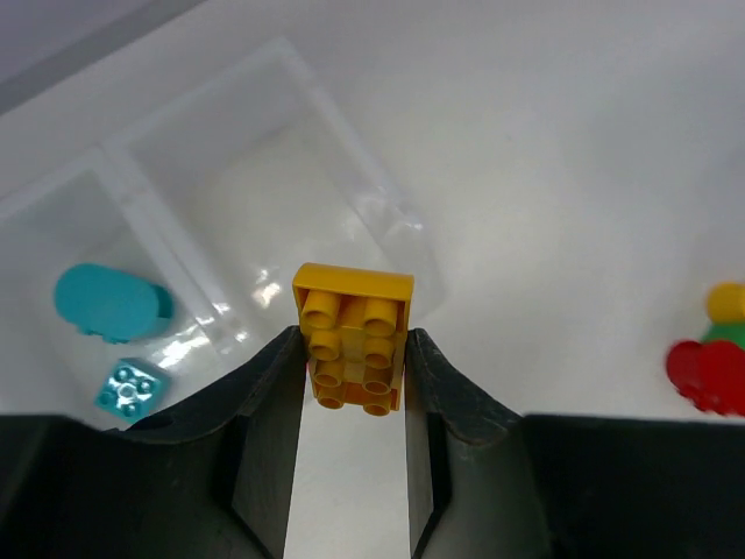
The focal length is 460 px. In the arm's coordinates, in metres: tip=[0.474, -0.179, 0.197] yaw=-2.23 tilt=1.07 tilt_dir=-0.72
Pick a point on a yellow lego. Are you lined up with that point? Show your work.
Yellow lego: at (353, 311)
Going straight down, the gripper lands at: (351, 338)
Error right in the picture ≈ -0.001 m
Error up in the picture ≈ 0.005 m
Picture right, in the arm's axes = (cos(yaw), sin(yaw)) = (cos(-2.23), sin(-2.23)) = (-0.612, -0.790)
Picture up, in the arm's axes = (-sin(yaw), cos(yaw)) = (0.790, -0.612)
Move = error right · picture right + error up · picture up = -0.001 · (-0.612, -0.790) + 0.005 · (0.790, -0.612) = (0.005, -0.002) m
New position = tip + move = (0.474, -0.179) + (0.005, -0.002) = (0.479, -0.181) m
Length of the move = √(0.005² + (-0.002)²) = 0.005 m
Lined up (within 0.02 m)? 0.005 < 0.02, so yes
